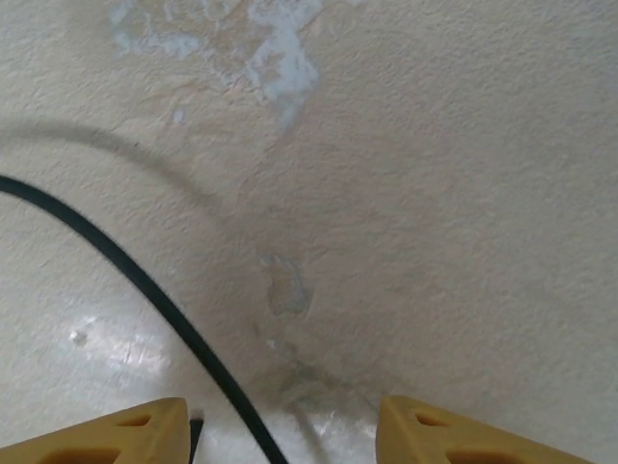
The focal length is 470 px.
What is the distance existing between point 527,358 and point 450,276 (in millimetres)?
24

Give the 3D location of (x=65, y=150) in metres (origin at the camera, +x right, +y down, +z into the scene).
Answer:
(-0.051, -0.017, 0.095)

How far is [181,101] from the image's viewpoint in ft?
0.303

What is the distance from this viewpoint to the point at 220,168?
3.71 inches

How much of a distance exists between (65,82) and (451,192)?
0.080 meters

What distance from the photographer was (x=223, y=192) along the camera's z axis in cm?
9.5

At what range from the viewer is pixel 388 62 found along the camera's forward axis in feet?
0.293

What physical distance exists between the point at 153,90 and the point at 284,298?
1.96 inches

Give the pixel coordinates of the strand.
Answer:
(129,270)

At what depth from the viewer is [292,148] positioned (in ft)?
0.305

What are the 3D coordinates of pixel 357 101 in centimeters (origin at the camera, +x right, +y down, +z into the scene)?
(0.9, -2.5, 9.1)

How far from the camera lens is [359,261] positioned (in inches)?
3.78

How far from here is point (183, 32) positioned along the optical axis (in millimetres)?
90

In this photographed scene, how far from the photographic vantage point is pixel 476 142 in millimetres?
91
